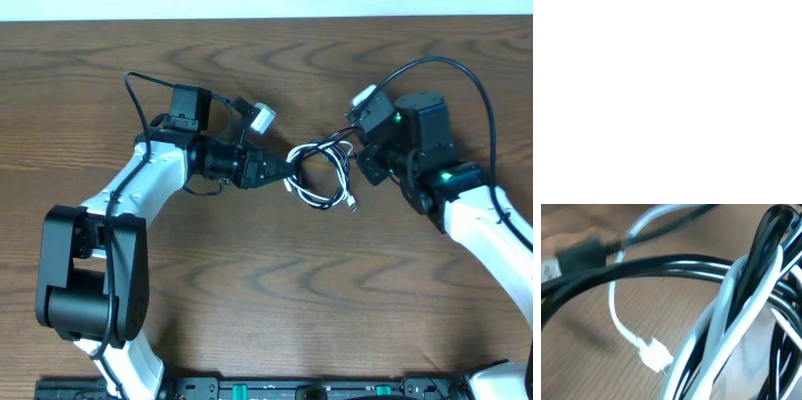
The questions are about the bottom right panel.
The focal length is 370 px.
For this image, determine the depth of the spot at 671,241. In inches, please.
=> 14.6 inches
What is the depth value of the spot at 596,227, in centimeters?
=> 29.3 centimeters
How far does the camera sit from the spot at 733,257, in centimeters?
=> 47.2 centimeters
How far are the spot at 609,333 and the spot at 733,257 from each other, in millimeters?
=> 252 millimeters
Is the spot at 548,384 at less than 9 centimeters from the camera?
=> no
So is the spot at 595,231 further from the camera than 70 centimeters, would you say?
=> no
